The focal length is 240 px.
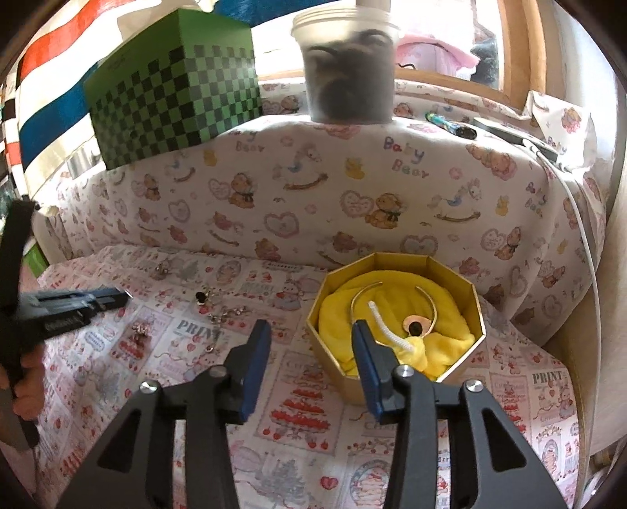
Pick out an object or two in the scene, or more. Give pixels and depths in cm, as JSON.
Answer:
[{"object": "yellow-lined box", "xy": [466, 297], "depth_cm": 15.5}]

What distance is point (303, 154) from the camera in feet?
0.583

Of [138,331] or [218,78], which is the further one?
[138,331]

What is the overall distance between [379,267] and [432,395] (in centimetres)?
15.1

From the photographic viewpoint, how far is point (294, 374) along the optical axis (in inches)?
6.43

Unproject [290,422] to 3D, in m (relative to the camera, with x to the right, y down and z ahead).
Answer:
(-0.014, 0.106, 0.135)

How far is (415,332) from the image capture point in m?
0.162

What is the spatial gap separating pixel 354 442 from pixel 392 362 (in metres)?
0.085

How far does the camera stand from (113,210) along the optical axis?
0.278 metres

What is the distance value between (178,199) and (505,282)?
37.8 cm

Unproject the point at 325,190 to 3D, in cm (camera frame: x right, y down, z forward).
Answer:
(1.1, -6.2, 19.5)

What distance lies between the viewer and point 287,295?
0.741ft

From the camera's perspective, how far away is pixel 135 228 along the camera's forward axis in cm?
28.9

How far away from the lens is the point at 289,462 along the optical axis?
11.2cm

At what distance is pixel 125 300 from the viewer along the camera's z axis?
192 mm

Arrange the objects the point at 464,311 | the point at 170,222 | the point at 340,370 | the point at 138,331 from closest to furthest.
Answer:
the point at 340,370 < the point at 464,311 < the point at 138,331 < the point at 170,222

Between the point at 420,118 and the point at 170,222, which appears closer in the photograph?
the point at 420,118

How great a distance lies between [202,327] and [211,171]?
0.147m
